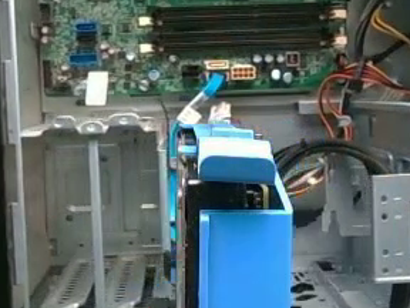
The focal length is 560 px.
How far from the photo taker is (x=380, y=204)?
316 mm

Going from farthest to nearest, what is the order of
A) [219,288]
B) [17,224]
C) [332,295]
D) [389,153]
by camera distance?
[332,295]
[389,153]
[17,224]
[219,288]

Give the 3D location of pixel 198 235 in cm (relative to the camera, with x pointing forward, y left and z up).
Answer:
(12.9, 0.2, -1.8)

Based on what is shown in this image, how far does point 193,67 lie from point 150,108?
0.158ft

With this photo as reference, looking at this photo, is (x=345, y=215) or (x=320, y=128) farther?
(x=320, y=128)

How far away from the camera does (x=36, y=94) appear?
0.434 m

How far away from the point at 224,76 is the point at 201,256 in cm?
33.0

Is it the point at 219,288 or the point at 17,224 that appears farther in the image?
the point at 17,224

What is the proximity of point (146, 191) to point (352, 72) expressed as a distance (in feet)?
0.625

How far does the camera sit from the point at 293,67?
44.8 cm

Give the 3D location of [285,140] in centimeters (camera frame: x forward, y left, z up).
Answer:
(47.0, -6.6, 1.2)

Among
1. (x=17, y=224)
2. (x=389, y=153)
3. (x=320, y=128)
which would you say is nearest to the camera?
(x=17, y=224)

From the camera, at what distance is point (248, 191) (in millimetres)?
132

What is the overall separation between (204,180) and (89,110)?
0.335 m

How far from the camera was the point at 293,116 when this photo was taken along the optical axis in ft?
1.534

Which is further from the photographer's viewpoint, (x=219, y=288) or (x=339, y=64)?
(x=339, y=64)

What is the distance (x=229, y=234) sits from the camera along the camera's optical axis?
0.125 m

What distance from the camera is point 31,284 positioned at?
1.254ft

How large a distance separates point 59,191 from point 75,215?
24 mm

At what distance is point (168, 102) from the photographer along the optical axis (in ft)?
1.474

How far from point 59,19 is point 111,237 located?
0.183 meters

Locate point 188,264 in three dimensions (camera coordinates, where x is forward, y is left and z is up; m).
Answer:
(0.130, 0.004, -0.025)

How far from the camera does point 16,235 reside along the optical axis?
302mm
